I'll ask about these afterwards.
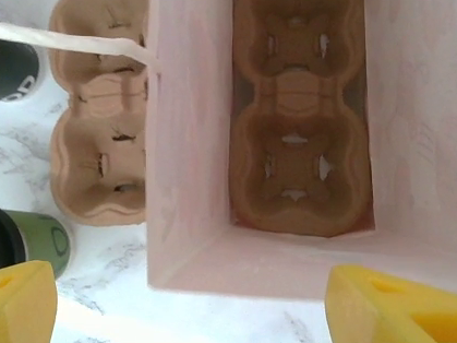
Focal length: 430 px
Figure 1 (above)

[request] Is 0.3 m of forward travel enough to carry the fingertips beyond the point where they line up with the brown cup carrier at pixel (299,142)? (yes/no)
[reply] yes
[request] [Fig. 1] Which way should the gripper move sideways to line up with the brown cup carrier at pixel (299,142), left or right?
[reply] right
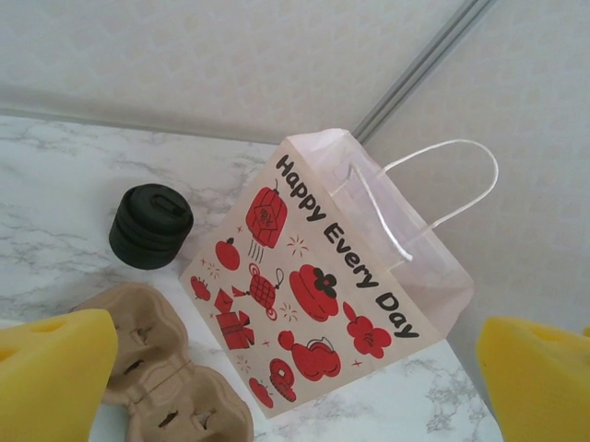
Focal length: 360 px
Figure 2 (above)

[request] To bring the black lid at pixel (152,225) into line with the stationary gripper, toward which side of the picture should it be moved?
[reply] right
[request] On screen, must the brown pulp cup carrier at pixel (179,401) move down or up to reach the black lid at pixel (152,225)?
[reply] up
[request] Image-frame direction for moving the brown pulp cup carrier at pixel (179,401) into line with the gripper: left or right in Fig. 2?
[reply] right
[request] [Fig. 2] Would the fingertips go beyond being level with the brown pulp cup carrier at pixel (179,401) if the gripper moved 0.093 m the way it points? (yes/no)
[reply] no
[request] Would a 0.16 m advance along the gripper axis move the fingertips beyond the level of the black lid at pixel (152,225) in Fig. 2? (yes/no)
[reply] no
